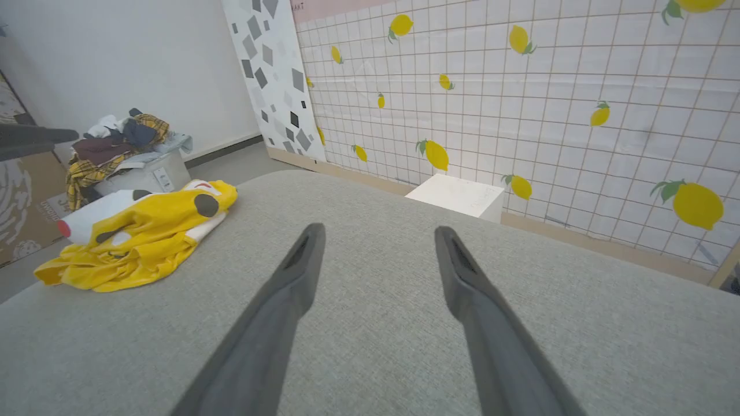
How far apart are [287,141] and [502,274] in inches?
54.37

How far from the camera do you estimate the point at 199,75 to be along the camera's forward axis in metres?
1.62

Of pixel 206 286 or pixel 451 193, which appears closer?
pixel 206 286

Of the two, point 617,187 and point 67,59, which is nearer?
point 617,187

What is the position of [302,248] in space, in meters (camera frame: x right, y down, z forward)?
(-0.023, 0.014, 0.097)

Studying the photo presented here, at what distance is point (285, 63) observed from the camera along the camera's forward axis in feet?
3.83

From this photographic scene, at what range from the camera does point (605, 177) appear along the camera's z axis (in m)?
0.62

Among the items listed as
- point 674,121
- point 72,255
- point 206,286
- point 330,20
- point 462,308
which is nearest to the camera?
point 462,308

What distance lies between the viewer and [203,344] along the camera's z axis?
0.22 metres

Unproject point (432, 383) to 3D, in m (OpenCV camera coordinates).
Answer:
(0.037, 0.107, 0.169)

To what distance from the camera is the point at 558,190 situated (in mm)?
699

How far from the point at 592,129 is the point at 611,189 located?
14.4cm

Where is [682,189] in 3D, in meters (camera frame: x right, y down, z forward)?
(0.614, -0.032, 0.535)

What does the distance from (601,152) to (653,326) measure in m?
0.55

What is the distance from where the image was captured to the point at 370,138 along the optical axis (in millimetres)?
1053

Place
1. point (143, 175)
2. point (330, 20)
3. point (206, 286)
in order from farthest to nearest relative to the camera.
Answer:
1. point (143, 175)
2. point (330, 20)
3. point (206, 286)

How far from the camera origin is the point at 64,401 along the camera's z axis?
0.626ft

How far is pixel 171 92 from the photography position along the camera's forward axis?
156.1cm

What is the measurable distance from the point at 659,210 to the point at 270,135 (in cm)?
155.1

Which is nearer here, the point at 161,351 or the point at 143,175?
the point at 161,351

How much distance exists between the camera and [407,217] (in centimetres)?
34.4

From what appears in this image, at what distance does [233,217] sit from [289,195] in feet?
0.28

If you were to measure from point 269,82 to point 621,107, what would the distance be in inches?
50.36
